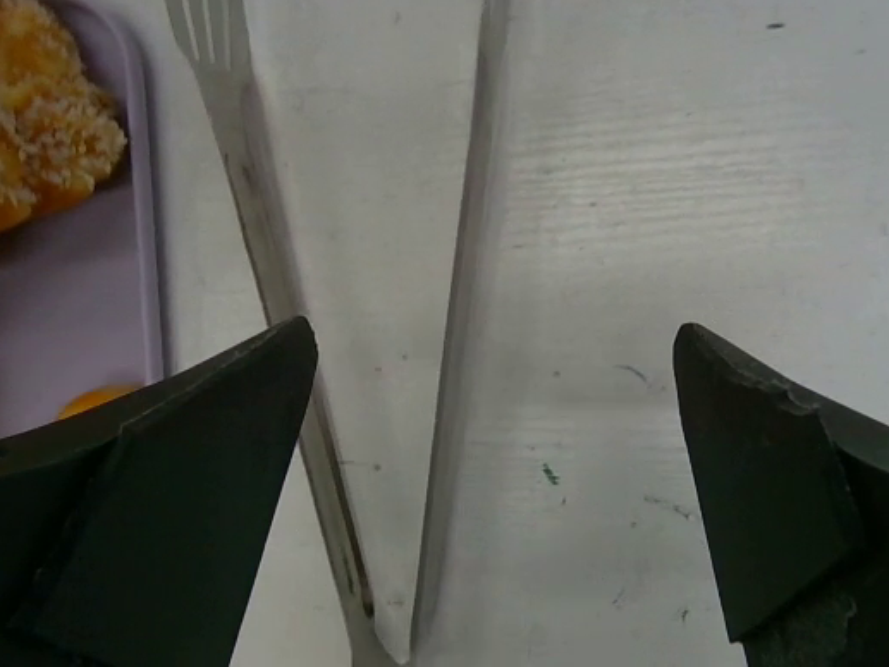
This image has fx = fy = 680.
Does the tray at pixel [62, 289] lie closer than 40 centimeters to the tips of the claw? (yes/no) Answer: Yes.
